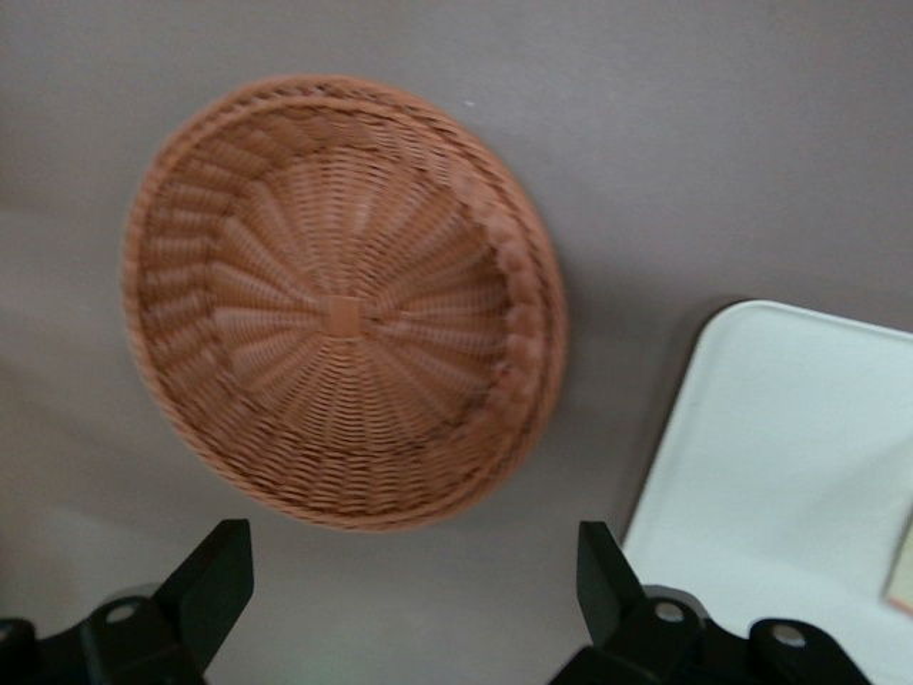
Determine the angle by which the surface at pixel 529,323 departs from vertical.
Approximately 28 deg
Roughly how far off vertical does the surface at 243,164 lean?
Approximately 35 deg
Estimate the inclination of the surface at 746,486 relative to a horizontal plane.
Approximately 0 deg
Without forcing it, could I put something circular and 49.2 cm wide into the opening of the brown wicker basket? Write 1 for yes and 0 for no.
0
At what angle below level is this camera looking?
Approximately 70 deg
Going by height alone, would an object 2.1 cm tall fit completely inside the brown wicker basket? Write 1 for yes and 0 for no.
1
